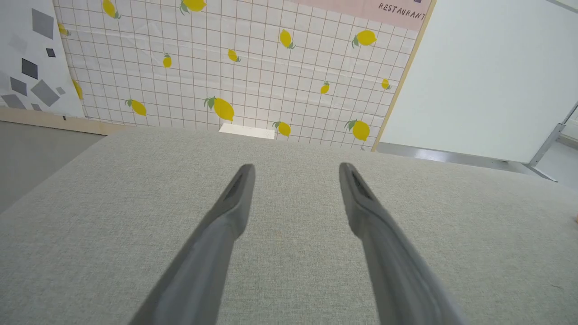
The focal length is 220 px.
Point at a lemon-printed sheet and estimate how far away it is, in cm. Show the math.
Location: (287, 67)
Edge pixels: (64, 47), (398, 83)
Span in the image = √((398 - 64)² + (83 - 47)²) = 336 px
True span ≈ 126.0 cm
Depth = focal length × true span / span in the image = 220 × 126.0 / 336 = 82.5 cm
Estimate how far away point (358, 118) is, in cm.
93.8
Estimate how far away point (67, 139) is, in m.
0.92
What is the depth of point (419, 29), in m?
0.77
